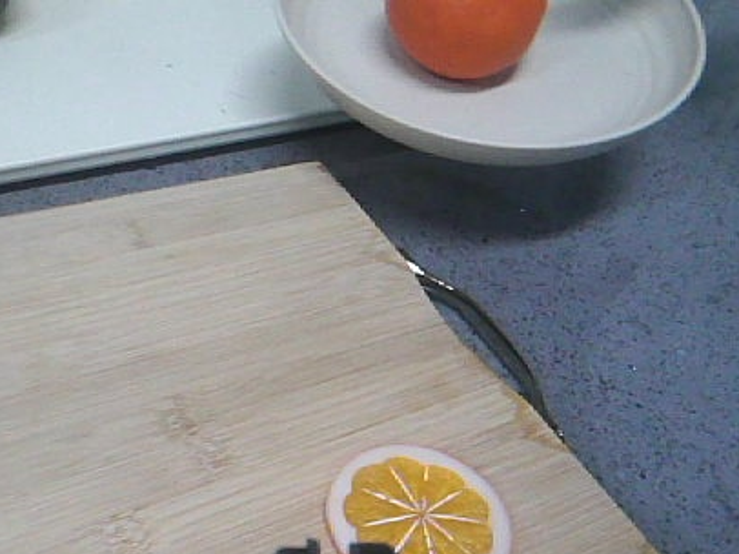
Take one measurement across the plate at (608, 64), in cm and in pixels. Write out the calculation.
Real size ≈ 16.8 cm
Edges: (321, 82), (696, 82)
Size in pixels = 696 - 321 = 375 px
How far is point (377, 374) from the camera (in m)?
0.32
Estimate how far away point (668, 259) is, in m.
0.42
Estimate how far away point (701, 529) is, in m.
0.31
